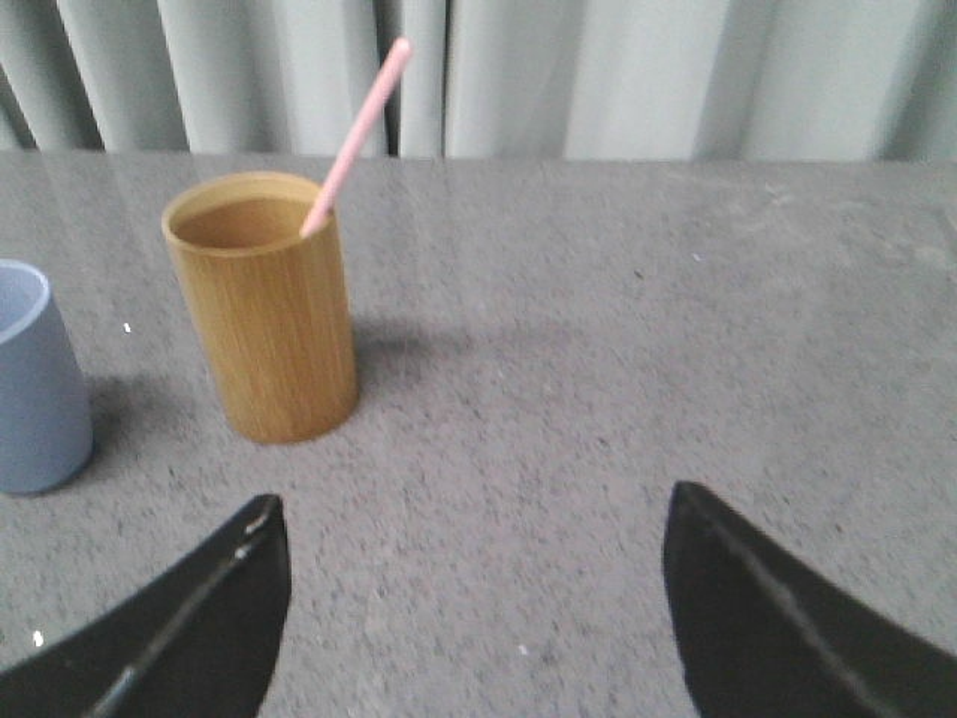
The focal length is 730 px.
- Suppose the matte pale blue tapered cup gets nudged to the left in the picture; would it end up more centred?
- No
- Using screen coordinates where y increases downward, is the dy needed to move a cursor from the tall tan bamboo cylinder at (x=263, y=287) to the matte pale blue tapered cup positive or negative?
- Positive
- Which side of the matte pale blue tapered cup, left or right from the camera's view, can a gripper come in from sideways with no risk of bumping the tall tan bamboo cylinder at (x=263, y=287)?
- Left
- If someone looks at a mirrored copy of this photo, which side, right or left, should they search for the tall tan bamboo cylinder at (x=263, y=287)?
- Right
